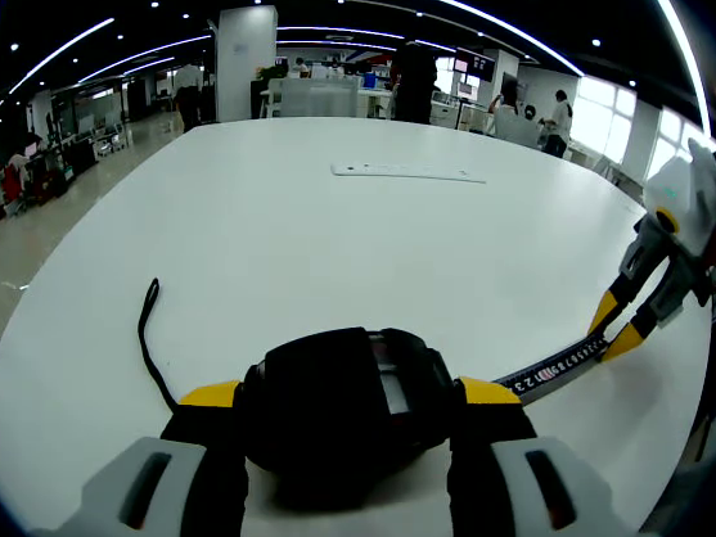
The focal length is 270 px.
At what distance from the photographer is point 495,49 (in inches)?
178.12

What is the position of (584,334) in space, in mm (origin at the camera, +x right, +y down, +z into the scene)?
(219, 66, 189)

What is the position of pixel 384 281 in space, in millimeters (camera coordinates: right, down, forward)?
(22, 11, 226)

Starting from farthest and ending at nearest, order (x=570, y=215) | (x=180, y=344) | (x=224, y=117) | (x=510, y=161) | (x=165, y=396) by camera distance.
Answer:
(x=224, y=117) > (x=510, y=161) > (x=570, y=215) > (x=180, y=344) > (x=165, y=396)

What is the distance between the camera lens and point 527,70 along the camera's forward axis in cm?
461.3

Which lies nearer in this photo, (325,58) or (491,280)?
(491,280)

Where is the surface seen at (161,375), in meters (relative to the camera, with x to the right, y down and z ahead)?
(-0.127, 0.070, 0.132)

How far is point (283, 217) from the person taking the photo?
0.29 m

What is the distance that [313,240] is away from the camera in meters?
0.26

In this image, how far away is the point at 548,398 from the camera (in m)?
0.14

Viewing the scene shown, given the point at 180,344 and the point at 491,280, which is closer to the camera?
the point at 180,344

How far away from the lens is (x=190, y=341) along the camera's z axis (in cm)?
16.0

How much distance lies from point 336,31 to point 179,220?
23.476ft

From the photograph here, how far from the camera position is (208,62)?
3732 mm

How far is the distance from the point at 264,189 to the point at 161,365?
271 mm

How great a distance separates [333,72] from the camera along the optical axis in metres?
4.67

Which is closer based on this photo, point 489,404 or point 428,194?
point 489,404

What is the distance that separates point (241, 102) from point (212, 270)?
568.3 centimetres

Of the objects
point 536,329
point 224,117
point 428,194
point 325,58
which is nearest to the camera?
point 536,329

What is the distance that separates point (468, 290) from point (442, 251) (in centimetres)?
5.9

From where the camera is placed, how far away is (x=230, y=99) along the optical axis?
4175 millimetres

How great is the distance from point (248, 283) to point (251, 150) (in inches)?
15.80

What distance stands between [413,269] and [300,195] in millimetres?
183
